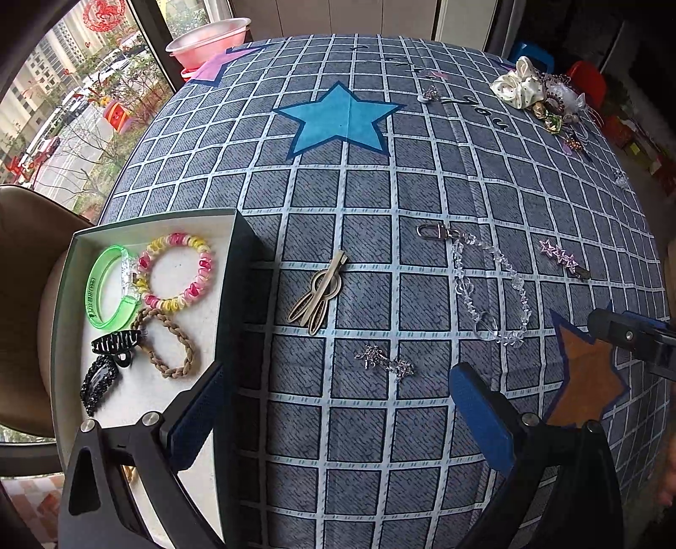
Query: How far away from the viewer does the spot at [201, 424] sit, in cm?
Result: Roughly 7.4 centimetres
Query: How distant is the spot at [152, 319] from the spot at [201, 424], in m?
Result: Roughly 0.127 metres
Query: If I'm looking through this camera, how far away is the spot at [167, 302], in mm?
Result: Roughly 155 millimetres
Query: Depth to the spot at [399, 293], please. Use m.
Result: Roughly 0.163 metres
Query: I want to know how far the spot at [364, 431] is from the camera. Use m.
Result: Roughly 0.141 metres
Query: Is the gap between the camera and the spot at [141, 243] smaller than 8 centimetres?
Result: No
